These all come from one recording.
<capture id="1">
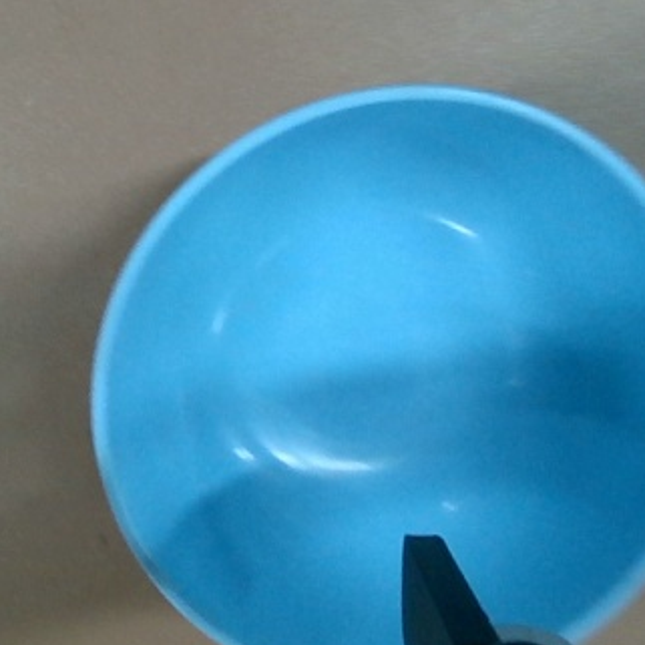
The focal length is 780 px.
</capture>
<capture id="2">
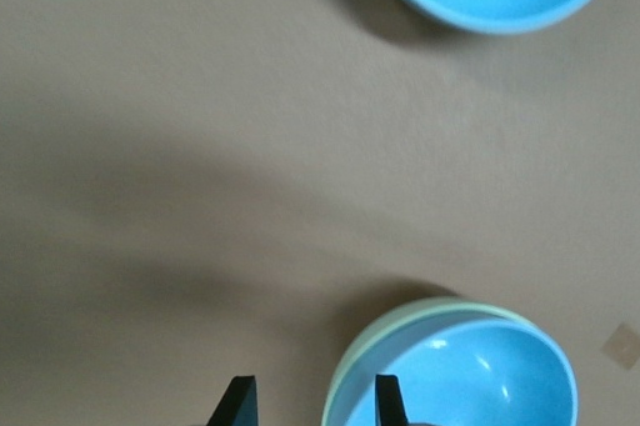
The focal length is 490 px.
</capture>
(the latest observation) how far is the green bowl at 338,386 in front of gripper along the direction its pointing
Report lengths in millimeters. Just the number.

73

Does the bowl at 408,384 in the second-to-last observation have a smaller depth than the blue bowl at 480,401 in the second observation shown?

Yes

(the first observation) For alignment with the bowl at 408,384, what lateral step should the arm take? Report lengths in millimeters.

right 59

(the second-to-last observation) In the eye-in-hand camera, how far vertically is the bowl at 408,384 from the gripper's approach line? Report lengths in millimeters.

up 25

